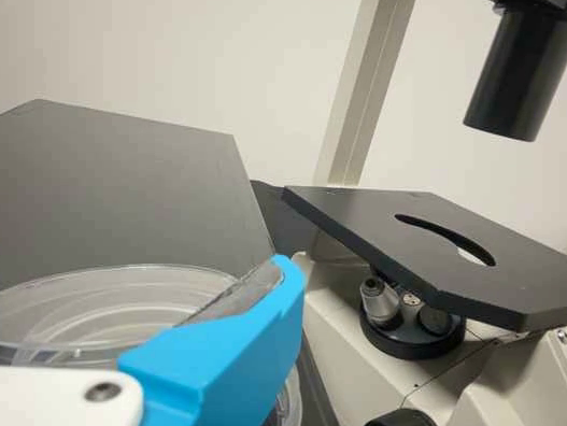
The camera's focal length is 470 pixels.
Prompt: distance from camera to the spot at pixel (37, 184) (inches)? Roughly is fine.
Response: 13 inches, roughly.

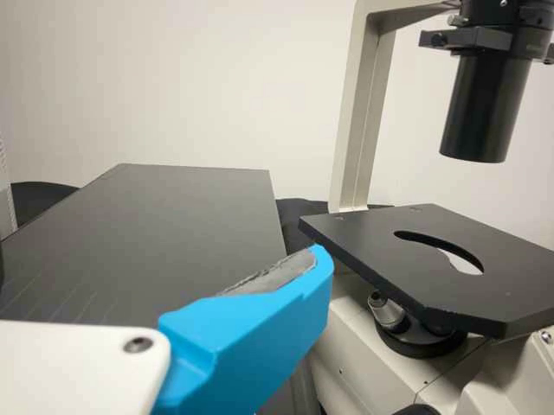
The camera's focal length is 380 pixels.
Prompt: distance from camera to the spot at pixel (257, 54) (inches)? Roughly is fine.
Response: 36 inches, roughly.

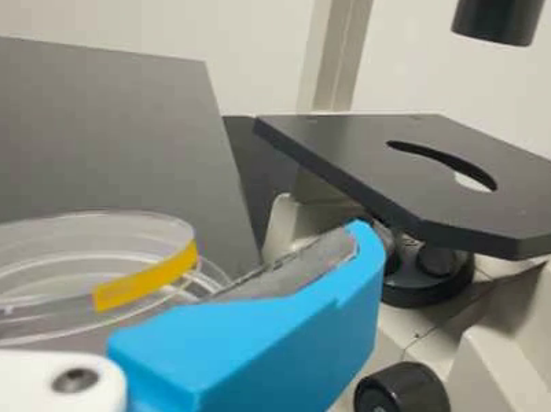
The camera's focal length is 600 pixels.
Prompt: distance from camera to the spot at pixel (356, 165) (inches)? Roughly is fine.
Response: 13 inches, roughly.

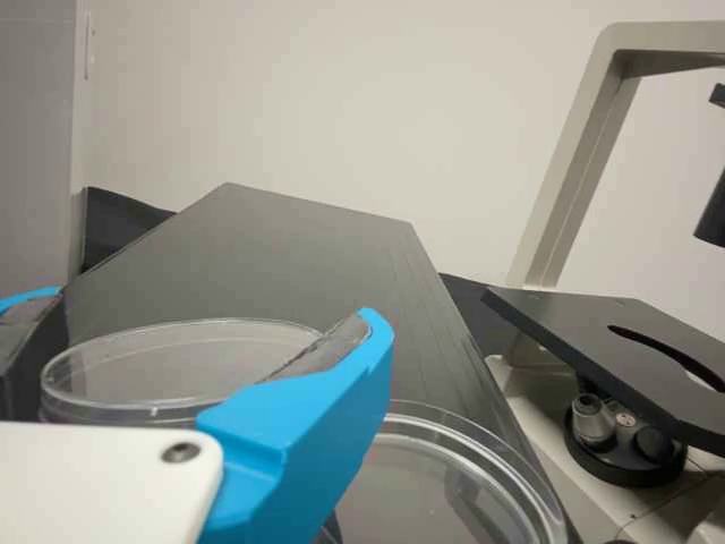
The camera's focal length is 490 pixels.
Prompt: distance from camera to the spot at pixel (452, 249) (inches)? Roughly is fine.
Response: 41 inches, roughly.

